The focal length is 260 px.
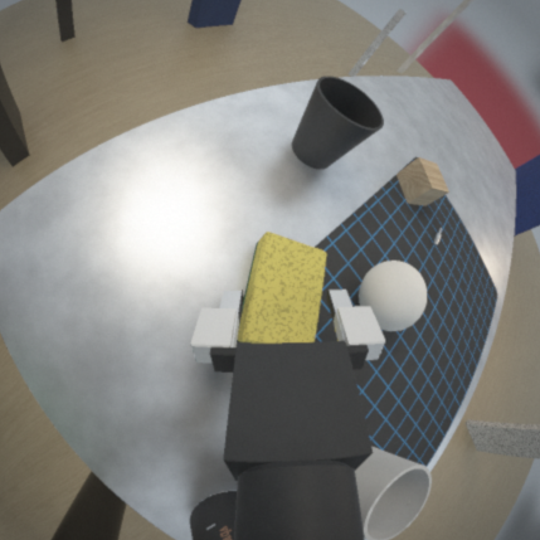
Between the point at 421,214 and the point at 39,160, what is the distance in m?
1.28

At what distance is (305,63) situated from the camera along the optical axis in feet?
4.70

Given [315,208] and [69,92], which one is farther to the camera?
[69,92]

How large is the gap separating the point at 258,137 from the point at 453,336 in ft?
1.21

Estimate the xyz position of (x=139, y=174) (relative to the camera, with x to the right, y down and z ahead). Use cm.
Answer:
(-12.1, -8.9, 20.9)

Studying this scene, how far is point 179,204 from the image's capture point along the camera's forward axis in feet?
0.71

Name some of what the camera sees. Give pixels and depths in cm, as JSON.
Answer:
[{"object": "block", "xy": [422, 181], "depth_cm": 29.5}, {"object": "sponge", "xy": [282, 292], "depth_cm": 19.6}, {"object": "ball", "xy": [394, 295], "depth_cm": 19.7}, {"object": "cup", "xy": [330, 127], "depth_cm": 21.2}, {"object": "mug", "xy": [397, 496], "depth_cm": 14.4}]

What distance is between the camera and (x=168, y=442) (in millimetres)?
162

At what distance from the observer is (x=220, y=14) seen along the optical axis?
1.19 m

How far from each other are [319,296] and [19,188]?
1179 mm

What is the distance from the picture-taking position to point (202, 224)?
218 millimetres

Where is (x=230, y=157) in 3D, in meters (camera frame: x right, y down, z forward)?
(-0.040, -0.114, 0.246)

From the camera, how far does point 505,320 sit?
1562mm

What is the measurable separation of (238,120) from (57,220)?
218 mm

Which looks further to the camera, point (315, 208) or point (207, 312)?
point (315, 208)

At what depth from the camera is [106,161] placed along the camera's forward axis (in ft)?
0.66

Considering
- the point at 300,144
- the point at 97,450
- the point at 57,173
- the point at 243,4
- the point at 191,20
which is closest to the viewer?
the point at 97,450

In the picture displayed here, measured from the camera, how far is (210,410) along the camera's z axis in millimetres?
181
